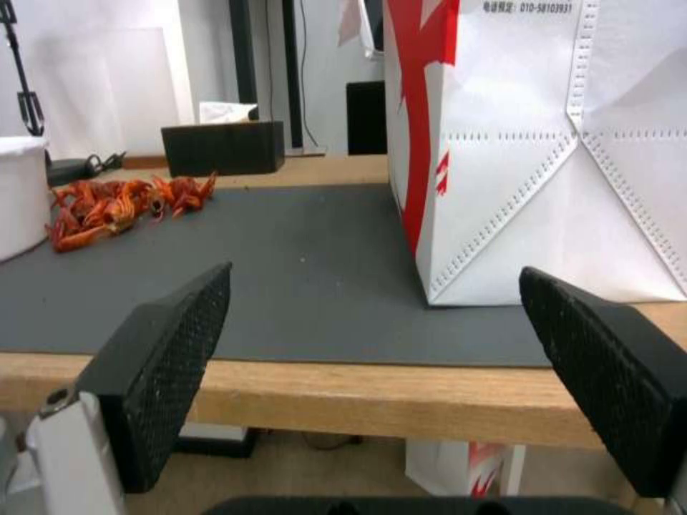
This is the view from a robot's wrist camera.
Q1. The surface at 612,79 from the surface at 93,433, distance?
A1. 11.6 in

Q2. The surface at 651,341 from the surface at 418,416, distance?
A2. 5.3 in

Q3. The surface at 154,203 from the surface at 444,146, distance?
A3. 17.3 in

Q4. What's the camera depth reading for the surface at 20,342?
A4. 10.4 in

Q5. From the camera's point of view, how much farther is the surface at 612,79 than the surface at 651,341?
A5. 5.7 in

